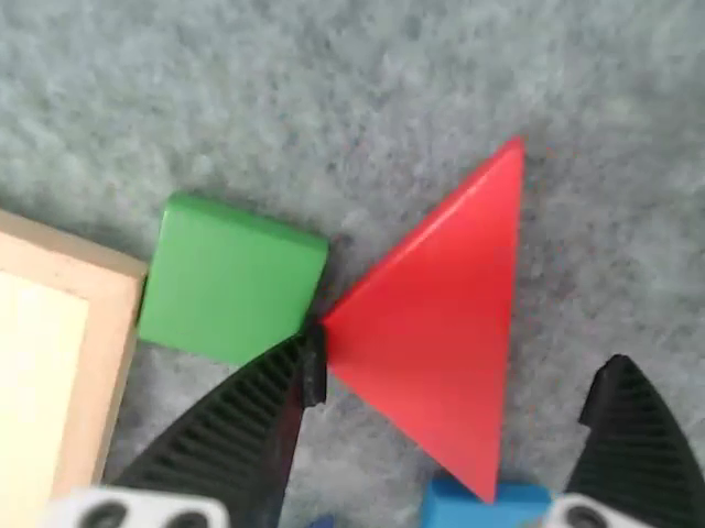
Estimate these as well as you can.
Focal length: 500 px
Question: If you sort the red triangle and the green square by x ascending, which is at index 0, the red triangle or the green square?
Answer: the green square

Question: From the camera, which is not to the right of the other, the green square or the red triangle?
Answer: the green square

